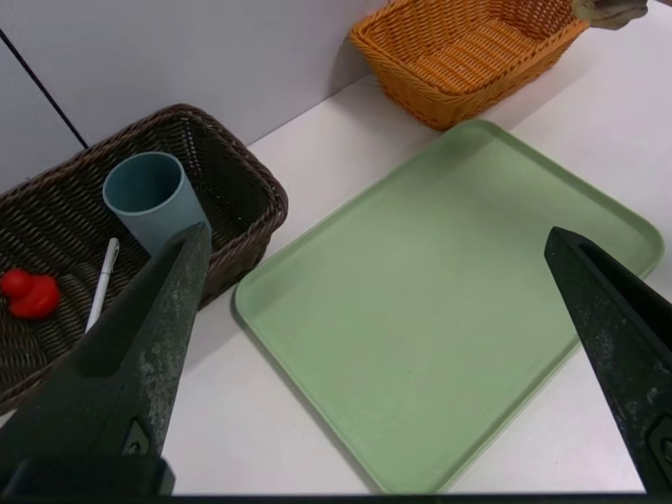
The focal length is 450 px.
The nearer to the camera, of the spot at pixel (135, 250) and the spot at pixel (173, 271), is the spot at pixel (173, 271).
The estimated depth of the spot at pixel (58, 456) from the camera is 61 mm.
The distance from the camera to the spot at pixel (158, 420) is 86 mm.
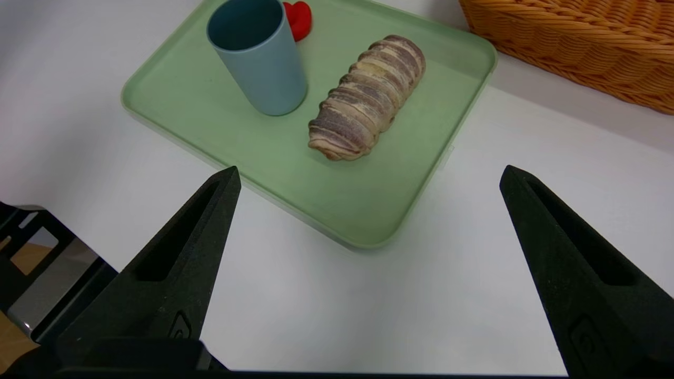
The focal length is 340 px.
The nearer to the camera, of the spot at pixel (501, 142) and the spot at pixel (29, 64), is the spot at pixel (501, 142).
The estimated depth of the spot at pixel (36, 296) from the camera is 455 mm.
The distance from the camera to the spot at pixel (289, 208) is 327 mm.
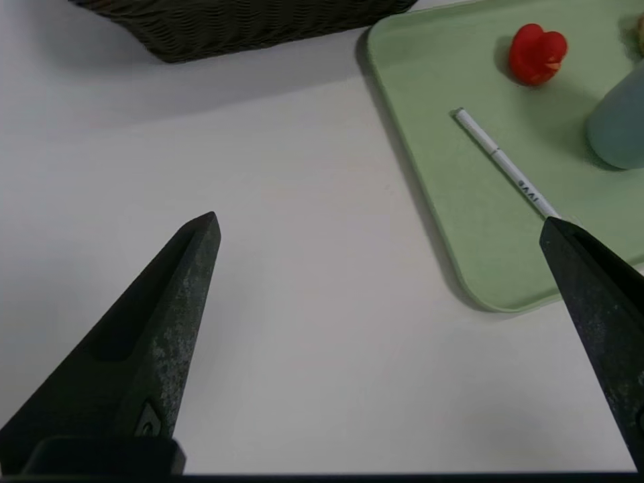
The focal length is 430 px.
The nearer to the camera, of the spot at pixel (242, 367) and the spot at pixel (456, 65), is the spot at pixel (242, 367).
The estimated depth of the spot at pixel (304, 332) from the camera is 300 mm.
The distance from the camera to the spot at pixel (466, 320) is 306 mm.
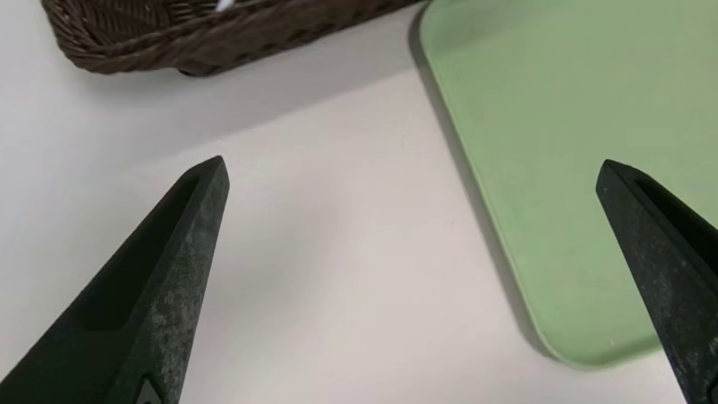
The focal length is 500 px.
The estimated depth of the spot at pixel (459, 312) from the camera is 319 mm.
The distance from the camera to the spot at pixel (51, 216) is 376 mm.
